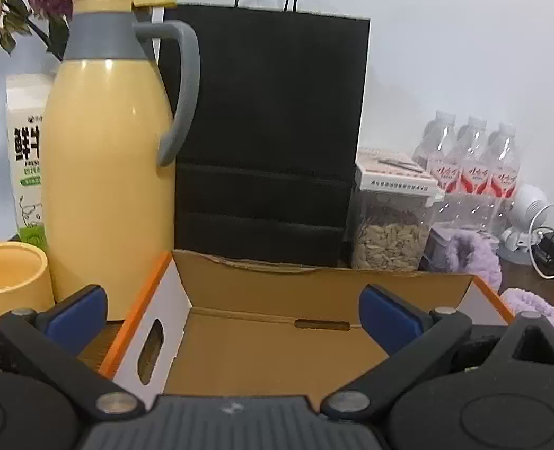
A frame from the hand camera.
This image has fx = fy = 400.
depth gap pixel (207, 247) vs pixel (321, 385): 18.5 centimetres.
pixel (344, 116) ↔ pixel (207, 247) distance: 24.0 centimetres.
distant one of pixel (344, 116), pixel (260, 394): Pixel (344, 116).
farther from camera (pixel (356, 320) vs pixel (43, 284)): Pixel (356, 320).
